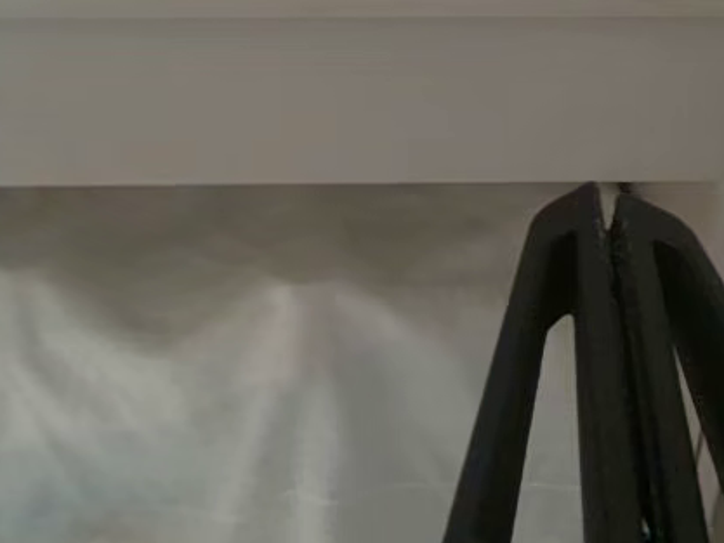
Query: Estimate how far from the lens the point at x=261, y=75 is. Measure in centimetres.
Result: 47.6 centimetres
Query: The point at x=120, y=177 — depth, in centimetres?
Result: 52.1 centimetres
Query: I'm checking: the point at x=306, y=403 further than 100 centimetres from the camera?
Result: No
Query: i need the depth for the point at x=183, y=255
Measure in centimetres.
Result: 76.6 centimetres
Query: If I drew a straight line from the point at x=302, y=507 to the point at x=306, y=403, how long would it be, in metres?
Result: 0.075 metres
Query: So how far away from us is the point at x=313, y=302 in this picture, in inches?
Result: 28.4 inches
